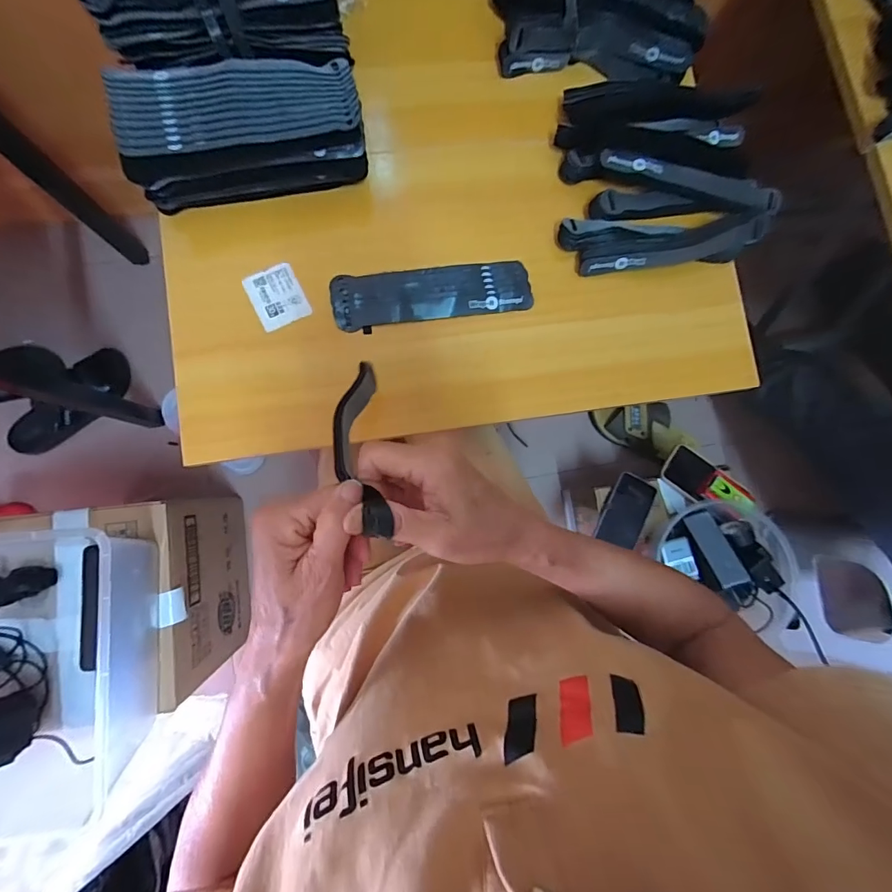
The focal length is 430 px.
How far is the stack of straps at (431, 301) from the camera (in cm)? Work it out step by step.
Edge pixels: (330, 306), (531, 288)
True size ~ 20.6 cm
Size in pixels = sqrt((531 - 330)**2 + (306 - 288)**2) = 202 px
Depth = focal length * true size / size in pixels = 430 * 20.6 / 202 = 43.9 cm
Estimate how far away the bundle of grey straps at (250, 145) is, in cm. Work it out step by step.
Edge pixels: (115, 142), (362, 117)
True size ~ 22.7 cm
Size in pixels = sqrt((362 - 115)**2 + (142 - 117)**2) = 248 px
Depth = focal length * true size / size in pixels = 430 * 22.7 / 248 = 39.4 cm
